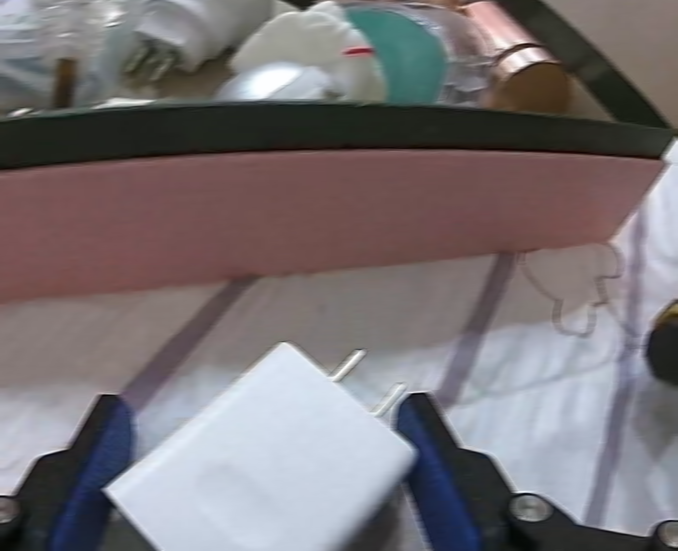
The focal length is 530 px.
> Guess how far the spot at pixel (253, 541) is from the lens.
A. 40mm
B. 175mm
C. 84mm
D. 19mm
C
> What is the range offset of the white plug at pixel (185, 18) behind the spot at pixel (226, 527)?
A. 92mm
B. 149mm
A
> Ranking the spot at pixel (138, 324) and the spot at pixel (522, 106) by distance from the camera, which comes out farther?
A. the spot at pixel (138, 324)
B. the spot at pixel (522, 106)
B
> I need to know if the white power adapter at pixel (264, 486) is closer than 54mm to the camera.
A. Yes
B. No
B
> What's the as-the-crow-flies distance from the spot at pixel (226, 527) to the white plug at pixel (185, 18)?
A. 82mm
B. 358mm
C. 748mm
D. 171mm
D
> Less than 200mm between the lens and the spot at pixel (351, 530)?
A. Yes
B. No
A
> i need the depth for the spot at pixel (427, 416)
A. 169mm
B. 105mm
B
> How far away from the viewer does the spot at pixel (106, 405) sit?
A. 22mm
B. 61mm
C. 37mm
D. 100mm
D
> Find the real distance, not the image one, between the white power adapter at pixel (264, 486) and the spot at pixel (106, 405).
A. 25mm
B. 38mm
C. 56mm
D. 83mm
B
